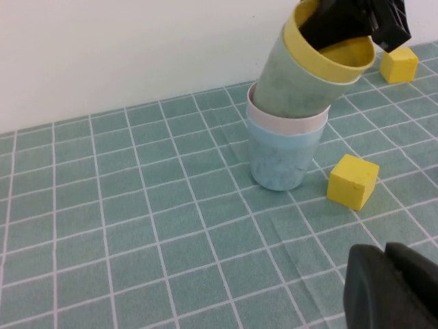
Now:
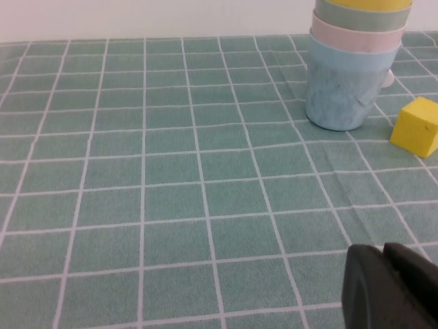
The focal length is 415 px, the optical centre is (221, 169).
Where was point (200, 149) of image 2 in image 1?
[160, 239]
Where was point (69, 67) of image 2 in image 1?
[21, 165]
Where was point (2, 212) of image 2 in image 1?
out of view
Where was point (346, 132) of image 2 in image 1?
[288, 193]
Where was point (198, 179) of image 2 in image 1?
[162, 275]
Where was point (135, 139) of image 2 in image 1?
[97, 240]
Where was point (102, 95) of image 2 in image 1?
[58, 193]
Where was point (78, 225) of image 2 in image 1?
out of view
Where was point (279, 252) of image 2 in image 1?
out of view
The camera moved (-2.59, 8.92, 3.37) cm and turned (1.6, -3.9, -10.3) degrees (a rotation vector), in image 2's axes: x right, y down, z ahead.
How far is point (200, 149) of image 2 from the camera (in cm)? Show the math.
Same point in image 1: (160, 239)
Lens distortion: small
With the camera's turn undone = (160, 239) rotated by (-1.6, 3.9, 10.3) degrees = (176, 241)
Shift in y = 241 - 149 = 92 px
Pixels from centre = 241 - 169 = 72 px
Depth = (focal length * move down - pixels from centre * move ahead) / shift = (415 * 8.92 - 72 * 3.37) / 92 = (3701.8 - 242.64) / 92 = 3459.16 / 92 = 37.6 cm
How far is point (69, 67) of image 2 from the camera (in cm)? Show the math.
Same point in image 1: (21, 165)
Lens distortion: small
With the camera's turn undone = (21, 165) rotated by (-1.6, 3.9, 10.3) degrees = (58, 144)
Shift in y = 144 - 67 = 77 px
Pixels from centre = 144 - 169 = -25 px
Depth = (focal length * move down - pixels from centre * move ahead) / shift = (415 * 8.92 - (-25) * 3.37) / 77 = (3701.8 - (-84.25)) / 77 = 3786.05 / 77 = 49.2 cm
